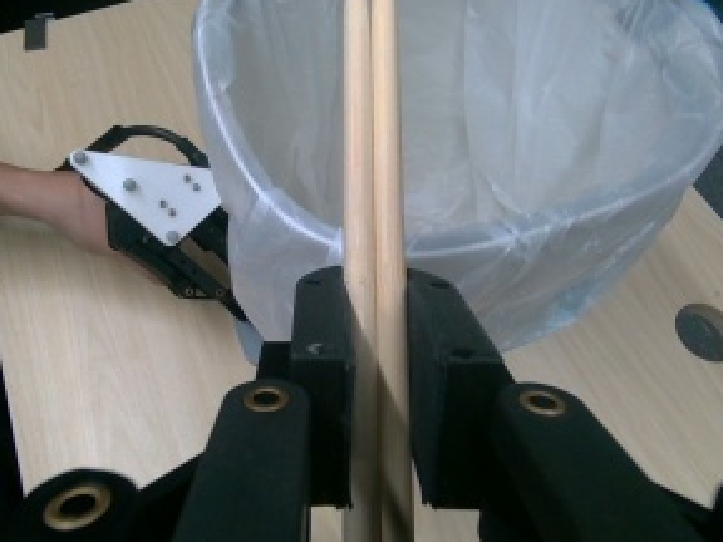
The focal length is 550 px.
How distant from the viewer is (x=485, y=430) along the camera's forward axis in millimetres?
76

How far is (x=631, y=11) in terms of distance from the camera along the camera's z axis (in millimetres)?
257

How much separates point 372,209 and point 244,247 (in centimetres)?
10.1

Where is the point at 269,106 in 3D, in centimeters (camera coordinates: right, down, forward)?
(-4.8, -8.6, 28.3)

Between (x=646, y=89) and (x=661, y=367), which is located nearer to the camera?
(x=646, y=89)

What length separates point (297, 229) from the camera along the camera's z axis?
183mm

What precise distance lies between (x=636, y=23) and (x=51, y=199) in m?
0.36

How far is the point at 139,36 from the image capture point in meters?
0.55

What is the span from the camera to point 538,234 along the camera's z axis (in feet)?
0.62

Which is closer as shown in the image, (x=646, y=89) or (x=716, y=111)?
(x=716, y=111)

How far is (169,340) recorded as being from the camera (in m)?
0.41

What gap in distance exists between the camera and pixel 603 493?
5.6 cm

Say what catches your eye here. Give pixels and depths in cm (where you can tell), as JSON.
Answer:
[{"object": "chopsticks", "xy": [367, 159], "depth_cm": 12.1}, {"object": "clear bag", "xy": [566, 222]}]

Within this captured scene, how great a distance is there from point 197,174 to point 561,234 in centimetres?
20.3

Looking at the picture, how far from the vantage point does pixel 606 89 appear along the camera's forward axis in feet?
0.89

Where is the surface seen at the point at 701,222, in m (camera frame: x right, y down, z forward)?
(0.297, -0.043, 0.503)

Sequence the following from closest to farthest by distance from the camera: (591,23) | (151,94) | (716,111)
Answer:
(716,111) → (591,23) → (151,94)

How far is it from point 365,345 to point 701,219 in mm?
509
